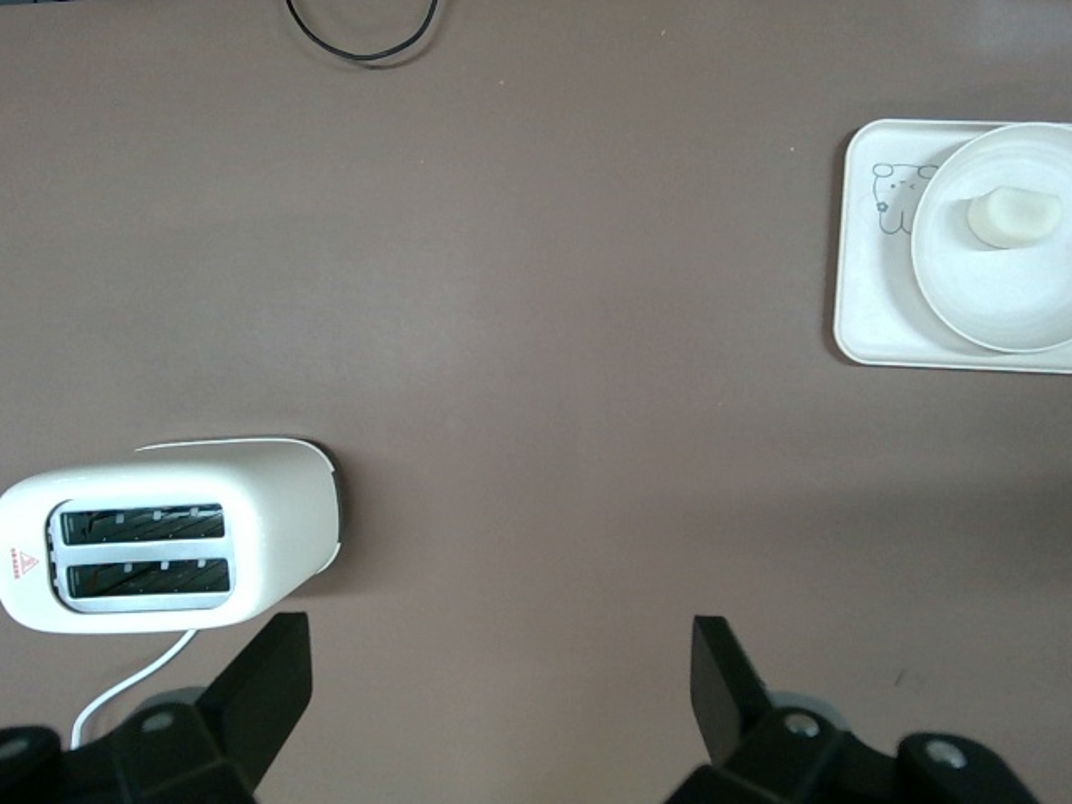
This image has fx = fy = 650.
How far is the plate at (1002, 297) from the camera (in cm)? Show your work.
Physical size ≈ 19.4 cm
Edges: (991, 131), (991, 349)
Size in pixels = 349 - 131 = 218 px
Depth = focal length · physical size / size in pixels = 650 · 19.4 / 218 = 57.8 cm
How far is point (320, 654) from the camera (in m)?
0.646
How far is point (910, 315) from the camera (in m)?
0.595
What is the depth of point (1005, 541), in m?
0.605
